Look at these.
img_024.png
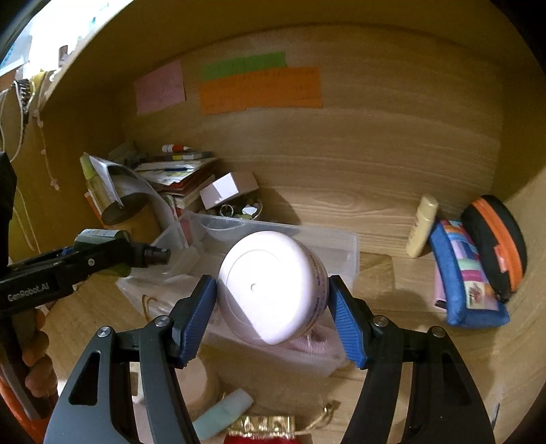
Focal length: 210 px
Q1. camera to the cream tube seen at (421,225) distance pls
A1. about 0.253 metres

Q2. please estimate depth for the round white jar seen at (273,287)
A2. about 0.092 metres

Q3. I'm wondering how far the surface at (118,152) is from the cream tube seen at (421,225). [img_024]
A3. about 0.600 metres

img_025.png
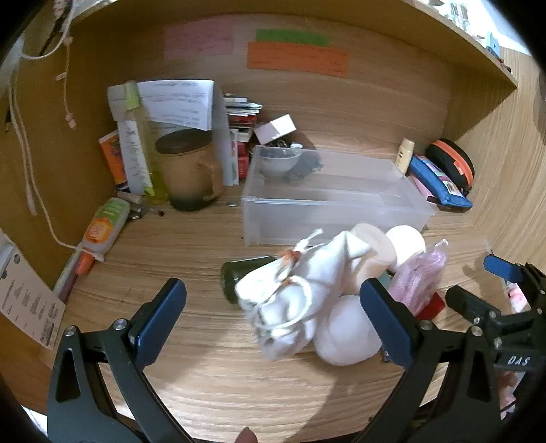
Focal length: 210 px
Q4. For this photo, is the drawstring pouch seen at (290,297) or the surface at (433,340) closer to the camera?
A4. the surface at (433,340)

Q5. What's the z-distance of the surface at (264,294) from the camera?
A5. about 0.118 metres

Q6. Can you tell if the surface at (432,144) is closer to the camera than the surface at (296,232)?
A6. no

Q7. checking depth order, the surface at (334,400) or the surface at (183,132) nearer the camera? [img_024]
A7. the surface at (334,400)

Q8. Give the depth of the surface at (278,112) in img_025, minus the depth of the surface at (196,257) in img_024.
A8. 0.067 metres

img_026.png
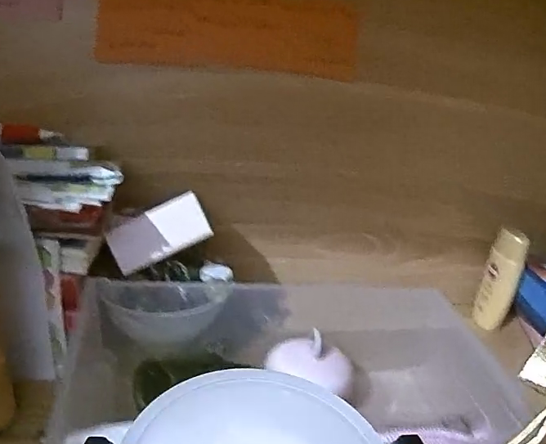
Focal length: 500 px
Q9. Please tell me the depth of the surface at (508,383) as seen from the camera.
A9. about 0.270 metres

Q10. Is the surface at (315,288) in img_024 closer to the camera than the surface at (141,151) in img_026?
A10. yes

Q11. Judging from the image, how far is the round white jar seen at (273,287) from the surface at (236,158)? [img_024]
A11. about 0.307 metres

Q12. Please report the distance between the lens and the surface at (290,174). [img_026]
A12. about 0.429 metres

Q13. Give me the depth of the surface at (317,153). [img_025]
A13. about 0.349 metres

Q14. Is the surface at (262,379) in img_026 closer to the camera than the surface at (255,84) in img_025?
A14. yes

